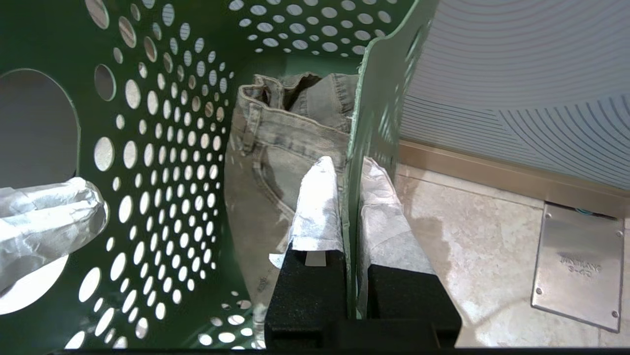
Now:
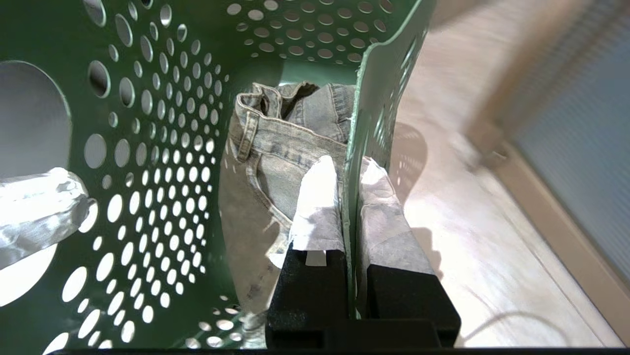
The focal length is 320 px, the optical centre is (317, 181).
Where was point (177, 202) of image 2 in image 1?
[186, 200]
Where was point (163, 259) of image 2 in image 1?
[173, 257]
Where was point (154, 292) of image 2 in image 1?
[166, 289]
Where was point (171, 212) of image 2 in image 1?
[180, 211]
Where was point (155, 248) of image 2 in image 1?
[165, 246]
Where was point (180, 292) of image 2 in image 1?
[191, 288]
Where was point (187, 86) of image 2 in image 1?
[192, 84]
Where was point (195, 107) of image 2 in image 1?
[201, 105]
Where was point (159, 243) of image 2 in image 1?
[170, 241]
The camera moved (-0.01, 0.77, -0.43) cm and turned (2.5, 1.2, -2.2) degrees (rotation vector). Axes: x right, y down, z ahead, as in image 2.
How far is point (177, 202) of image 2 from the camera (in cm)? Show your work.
Same point in image 1: (186, 200)
Lens distortion: small
With the camera's turn undone = (186, 200) rotated by (-2.5, -1.2, 2.2) degrees = (177, 209)
Parallax in y = 209 - 202 = 7 px, too small to triangulate
Estimated depth: about 27.5 cm
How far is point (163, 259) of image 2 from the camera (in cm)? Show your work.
Same point in image 1: (173, 257)
Lens distortion: small
With the camera's turn undone = (173, 257) rotated by (-2.5, -1.2, 2.2) degrees = (160, 267)
Parallax in y = 267 - 259 = 8 px, too small to triangulate
Estimated depth: about 25.6 cm
